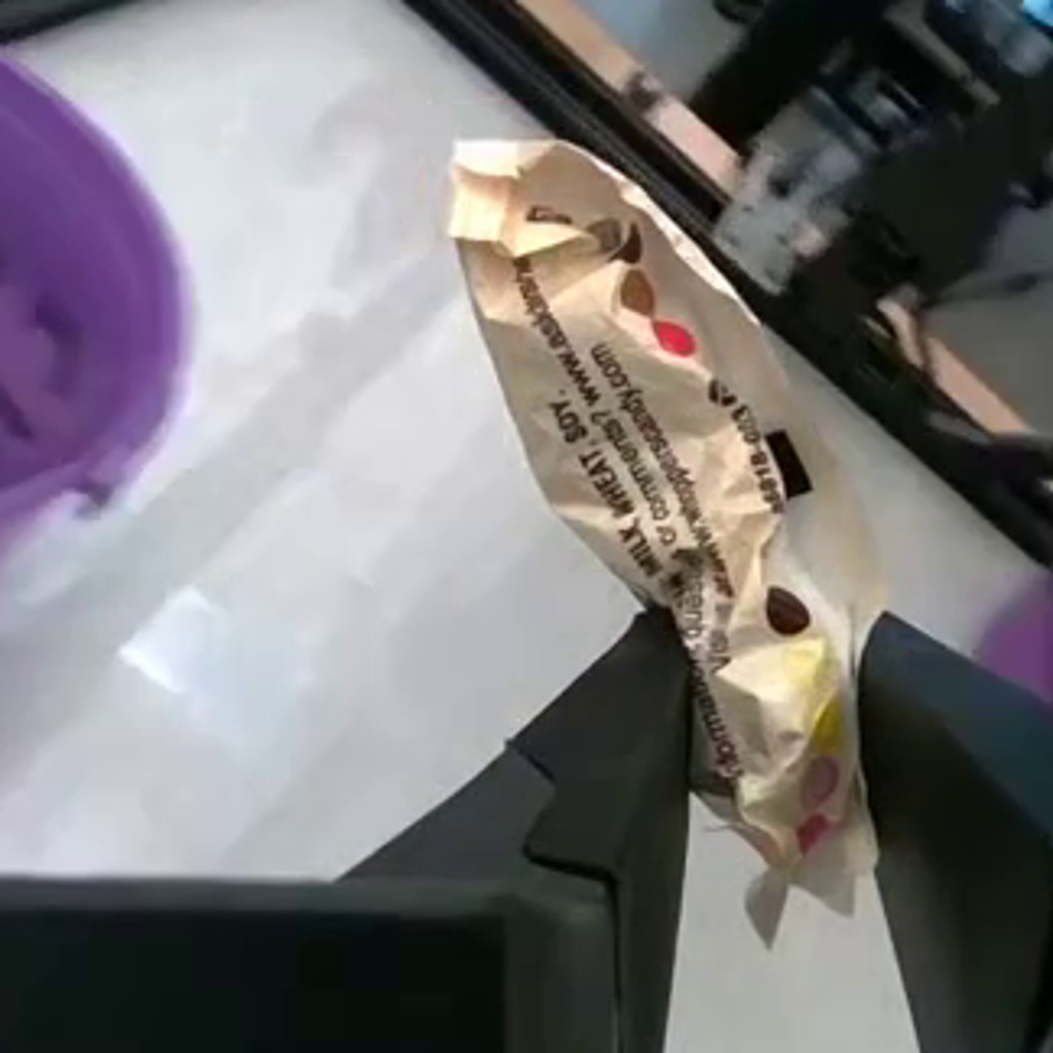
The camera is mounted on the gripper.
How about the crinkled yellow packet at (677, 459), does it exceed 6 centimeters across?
Nope

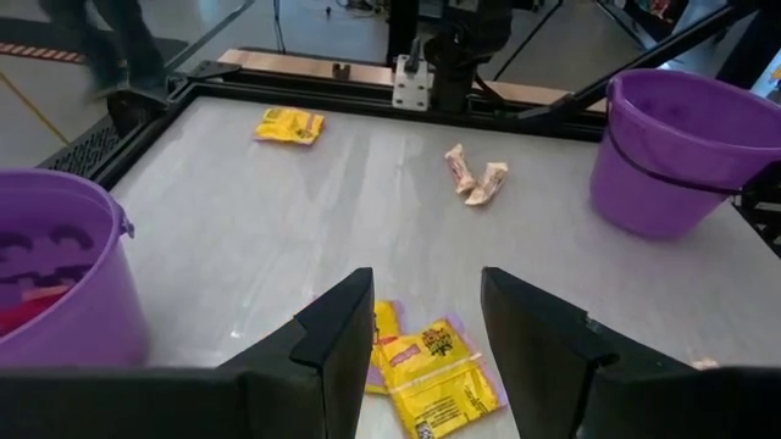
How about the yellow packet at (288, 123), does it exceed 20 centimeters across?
Nope

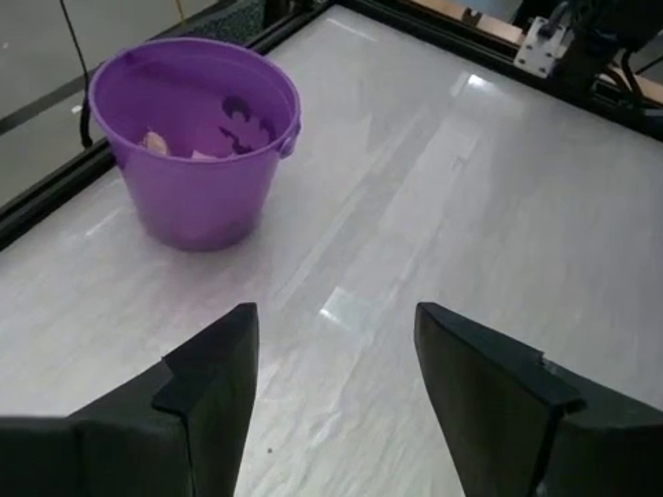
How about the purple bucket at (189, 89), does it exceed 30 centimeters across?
Nope

